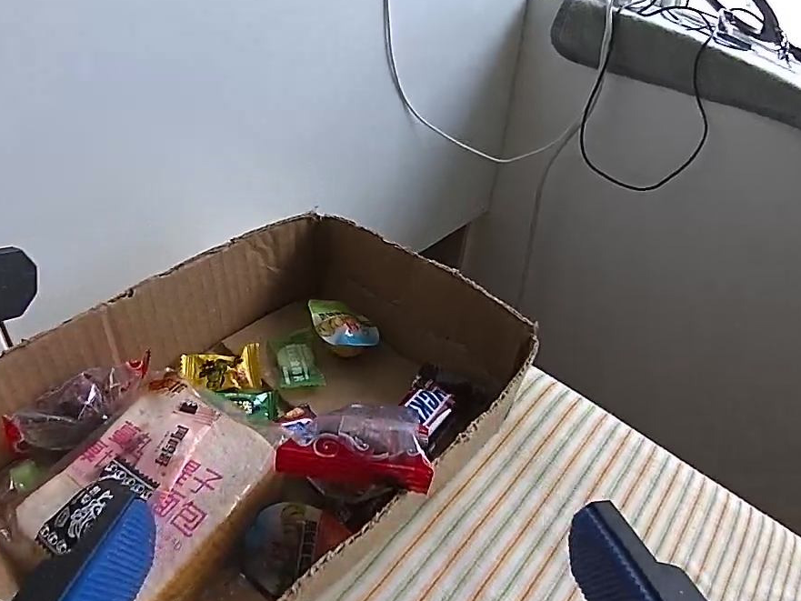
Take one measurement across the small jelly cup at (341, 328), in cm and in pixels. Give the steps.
True span ≈ 4.4 cm
Edge pixels: (307, 307), (372, 348)
Span in the image = √((372 − 307)² + (348 − 307)²) = 77 px
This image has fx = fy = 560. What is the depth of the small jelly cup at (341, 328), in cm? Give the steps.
Depth = focal length × true span ÷ span in the image = 560 × 4.4 ÷ 77 = 32.0 cm
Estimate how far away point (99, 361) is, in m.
0.271
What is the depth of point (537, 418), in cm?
30.4
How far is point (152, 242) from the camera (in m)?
0.353
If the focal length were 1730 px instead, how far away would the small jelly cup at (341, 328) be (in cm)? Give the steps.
Depth = focal length × true span ÷ span in the image = 1730 × 4.4 ÷ 77 = 98.9 cm
